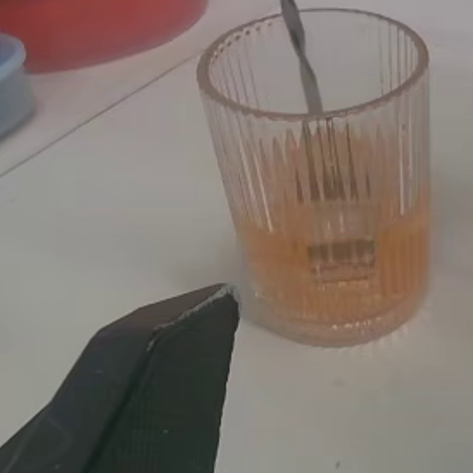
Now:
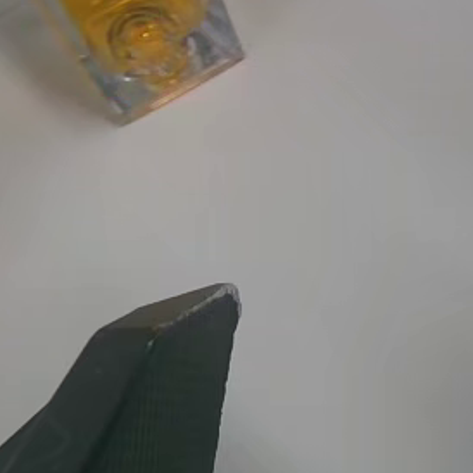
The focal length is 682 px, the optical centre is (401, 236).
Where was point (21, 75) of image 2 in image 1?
out of view
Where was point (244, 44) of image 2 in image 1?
out of view
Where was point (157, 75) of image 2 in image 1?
out of view
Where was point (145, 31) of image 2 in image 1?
out of view
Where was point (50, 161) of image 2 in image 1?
out of view
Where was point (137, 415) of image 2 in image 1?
on the gripper
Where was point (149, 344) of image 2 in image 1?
on the gripper
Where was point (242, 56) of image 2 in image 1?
out of view
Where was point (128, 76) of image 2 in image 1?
out of view
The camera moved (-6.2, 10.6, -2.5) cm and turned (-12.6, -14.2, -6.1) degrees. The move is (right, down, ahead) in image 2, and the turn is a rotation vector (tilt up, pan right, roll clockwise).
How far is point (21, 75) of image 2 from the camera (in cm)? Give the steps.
Same point in image 1: out of view, so can't triangulate
Estimated depth: about 25.9 cm
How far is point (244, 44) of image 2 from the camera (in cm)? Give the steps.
Same point in image 1: out of view, so can't triangulate
Estimated depth: about 25.2 cm
